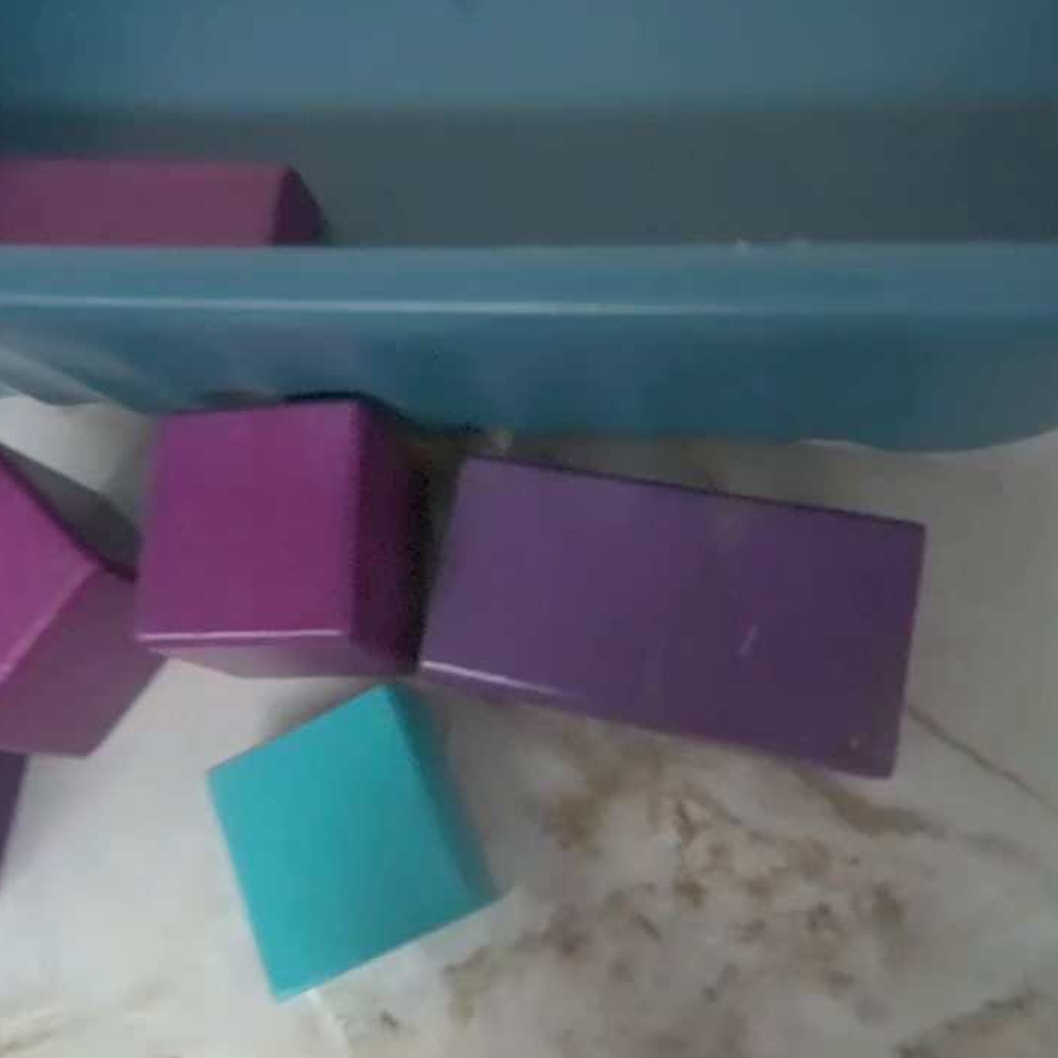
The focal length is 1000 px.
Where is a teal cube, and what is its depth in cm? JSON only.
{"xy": [350, 834], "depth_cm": 13.0}
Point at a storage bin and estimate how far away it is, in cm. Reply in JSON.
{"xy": [499, 290], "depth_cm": 9.2}
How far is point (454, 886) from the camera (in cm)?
12.6
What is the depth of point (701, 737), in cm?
12.2
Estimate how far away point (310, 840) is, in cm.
13.1
